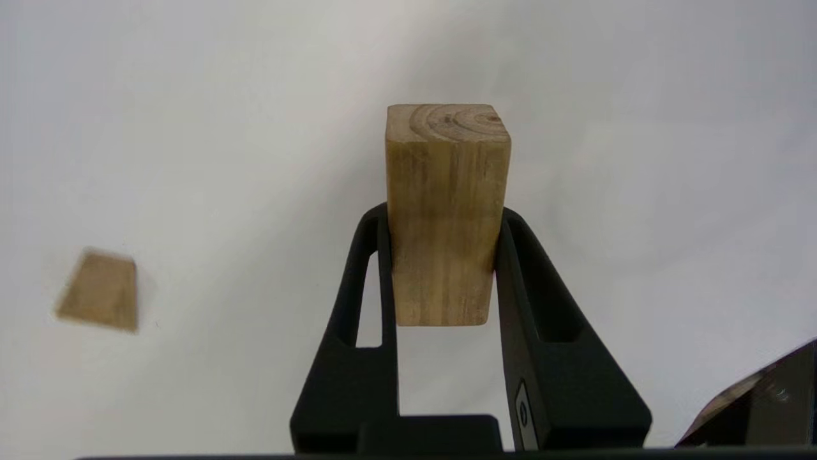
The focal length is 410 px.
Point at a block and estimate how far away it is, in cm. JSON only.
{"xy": [447, 138], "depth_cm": 9.6}
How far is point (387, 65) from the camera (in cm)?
17.2
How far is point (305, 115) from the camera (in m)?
0.180
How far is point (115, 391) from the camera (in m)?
0.248
